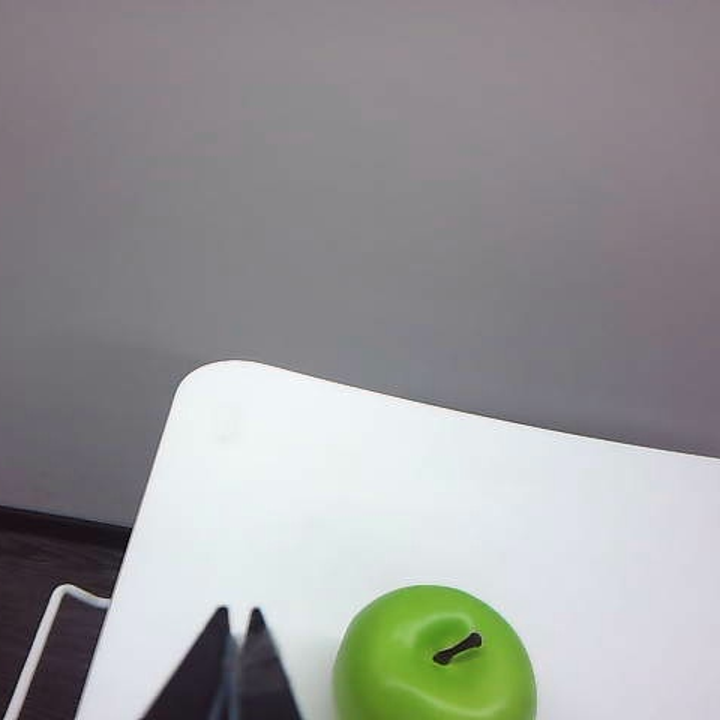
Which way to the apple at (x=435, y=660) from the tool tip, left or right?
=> Right
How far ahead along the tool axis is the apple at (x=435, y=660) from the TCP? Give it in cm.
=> 11.3 centimetres
